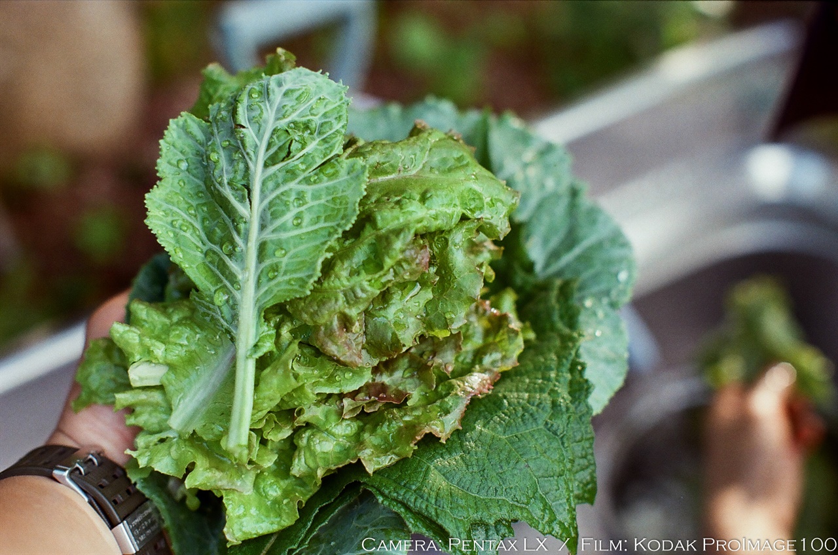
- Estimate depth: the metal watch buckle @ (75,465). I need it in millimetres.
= 471
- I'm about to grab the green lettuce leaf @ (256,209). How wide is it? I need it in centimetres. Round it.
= 9
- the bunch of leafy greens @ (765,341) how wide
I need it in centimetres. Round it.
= 11
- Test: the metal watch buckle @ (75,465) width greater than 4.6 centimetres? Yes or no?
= no
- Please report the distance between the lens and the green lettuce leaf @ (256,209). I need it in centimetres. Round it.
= 42
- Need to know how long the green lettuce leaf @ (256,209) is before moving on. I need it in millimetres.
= 181
